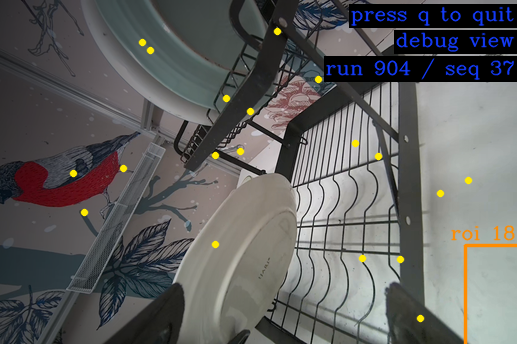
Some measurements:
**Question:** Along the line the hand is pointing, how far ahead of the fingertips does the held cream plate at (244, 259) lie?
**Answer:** Along where the gripper points, the separation between its tips and the held cream plate at (244, 259) is 6.3 centimeters.

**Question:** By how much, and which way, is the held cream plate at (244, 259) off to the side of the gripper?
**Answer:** The side offset from the fingertips to the held cream plate at (244, 259) works out to 3.3 centimeters left.

